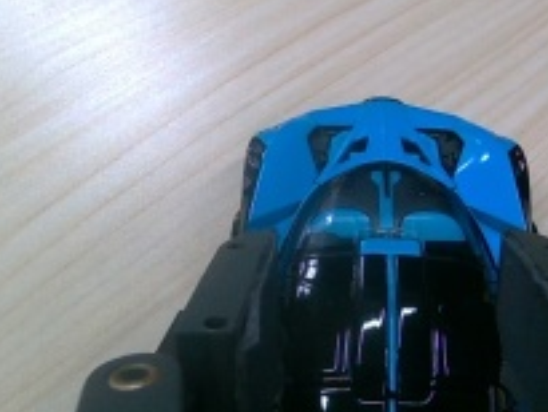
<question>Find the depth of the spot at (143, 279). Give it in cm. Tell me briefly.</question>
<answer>I'd estimate 14.9 centimetres.</answer>
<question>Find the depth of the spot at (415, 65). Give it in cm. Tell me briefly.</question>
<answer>I'd estimate 19.1 centimetres.</answer>
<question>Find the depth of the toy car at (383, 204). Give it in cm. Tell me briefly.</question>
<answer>I'd estimate 11.0 centimetres.</answer>
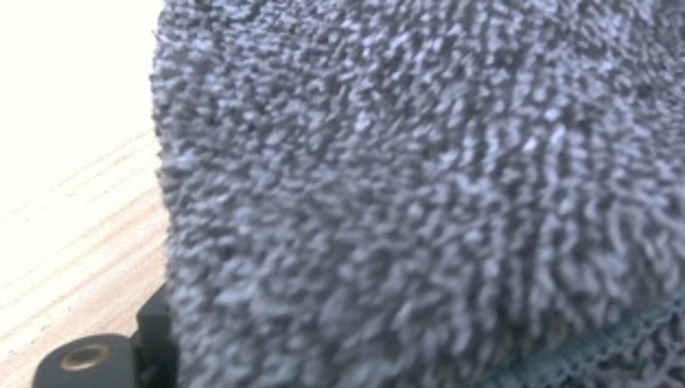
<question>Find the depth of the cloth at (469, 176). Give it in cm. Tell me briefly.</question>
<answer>I'd estimate 5.3 centimetres.</answer>
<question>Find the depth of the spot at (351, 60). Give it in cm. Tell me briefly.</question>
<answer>I'd estimate 7.1 centimetres.</answer>
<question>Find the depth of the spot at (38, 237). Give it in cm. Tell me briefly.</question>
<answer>I'd estimate 12.1 centimetres.</answer>
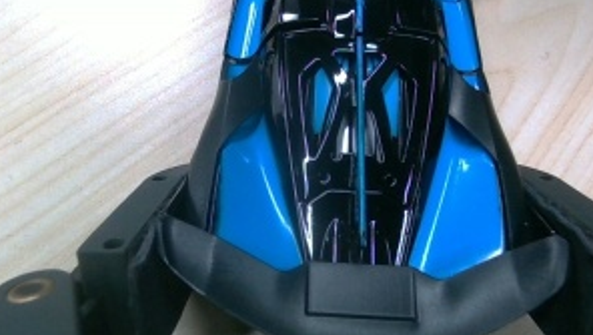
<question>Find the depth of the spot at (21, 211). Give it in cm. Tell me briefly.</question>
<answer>I'd estimate 11.1 centimetres.</answer>
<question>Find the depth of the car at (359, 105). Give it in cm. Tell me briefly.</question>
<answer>I'd estimate 7.9 centimetres.</answer>
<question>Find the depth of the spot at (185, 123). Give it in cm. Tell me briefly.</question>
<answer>I'd estimate 12.4 centimetres.</answer>
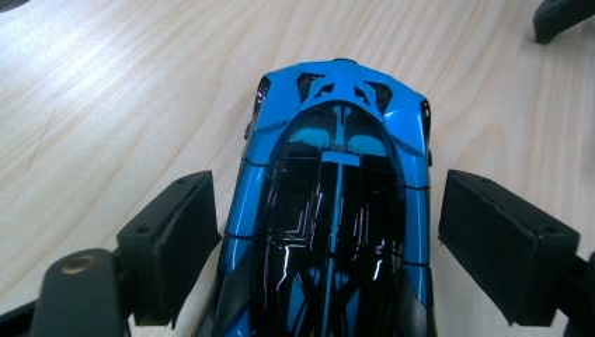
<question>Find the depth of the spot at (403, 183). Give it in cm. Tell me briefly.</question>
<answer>I'd estimate 8.3 centimetres.</answer>
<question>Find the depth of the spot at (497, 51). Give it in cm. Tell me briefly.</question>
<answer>I'd estimate 16.6 centimetres.</answer>
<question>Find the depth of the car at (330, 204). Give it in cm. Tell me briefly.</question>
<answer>I'd estimate 7.7 centimetres.</answer>
